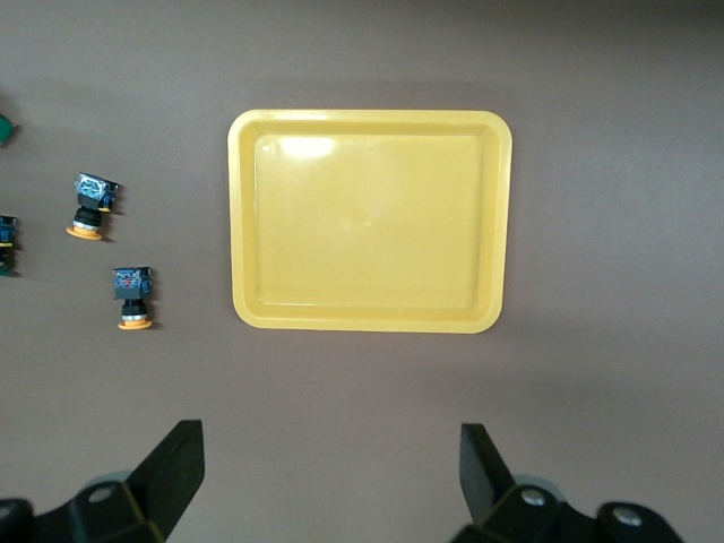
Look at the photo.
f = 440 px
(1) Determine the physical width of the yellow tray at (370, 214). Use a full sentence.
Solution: The width of the yellow tray at (370, 214) is 332 millimetres.
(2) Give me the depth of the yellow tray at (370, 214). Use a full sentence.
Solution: The yellow tray at (370, 214) sits 551 millimetres from the camera.
